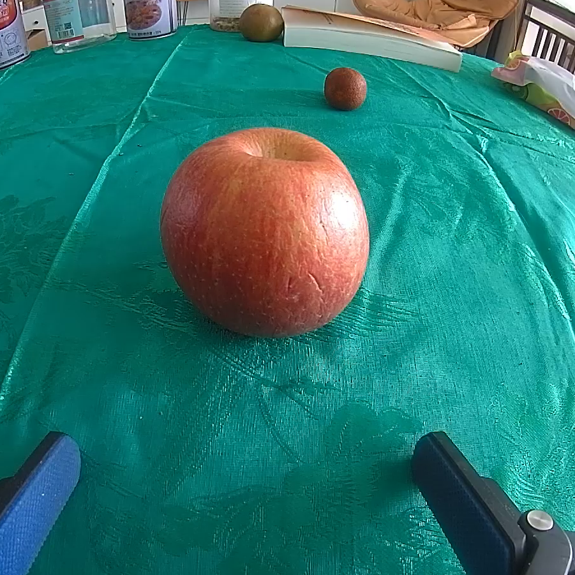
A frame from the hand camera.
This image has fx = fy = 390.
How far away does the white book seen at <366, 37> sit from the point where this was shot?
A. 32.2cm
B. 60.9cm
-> A
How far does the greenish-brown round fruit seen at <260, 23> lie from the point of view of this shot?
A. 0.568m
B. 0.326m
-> B
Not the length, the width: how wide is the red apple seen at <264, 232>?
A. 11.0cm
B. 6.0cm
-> B
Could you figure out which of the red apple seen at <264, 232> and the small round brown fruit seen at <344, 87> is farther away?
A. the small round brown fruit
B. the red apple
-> A
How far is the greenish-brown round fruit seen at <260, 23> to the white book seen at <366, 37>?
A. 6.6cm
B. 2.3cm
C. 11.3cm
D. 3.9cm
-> C
